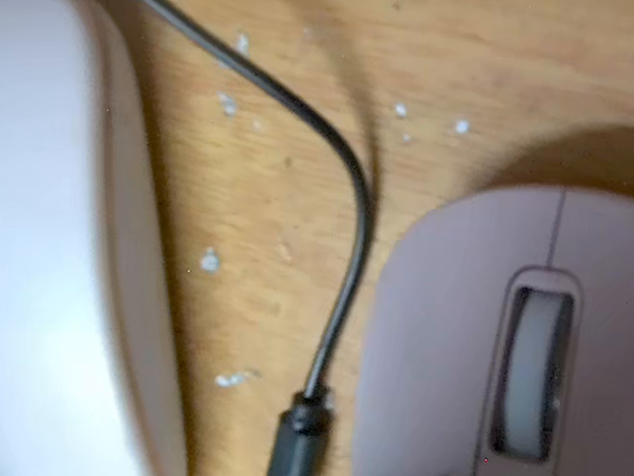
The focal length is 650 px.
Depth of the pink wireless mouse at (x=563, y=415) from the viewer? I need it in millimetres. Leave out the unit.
73
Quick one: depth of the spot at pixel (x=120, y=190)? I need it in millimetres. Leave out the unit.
136
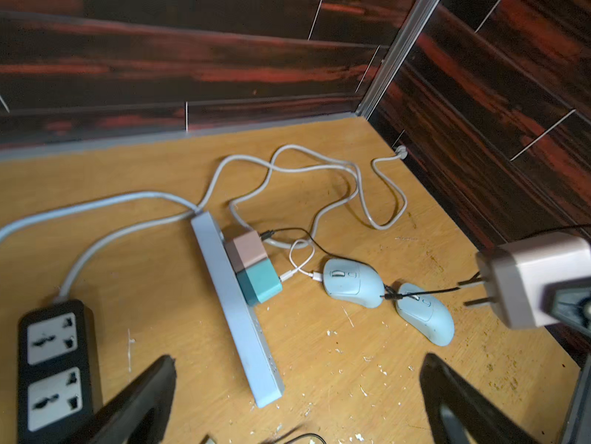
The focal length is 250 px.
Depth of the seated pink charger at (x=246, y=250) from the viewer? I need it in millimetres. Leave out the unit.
311
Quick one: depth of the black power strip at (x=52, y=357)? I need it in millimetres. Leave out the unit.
218
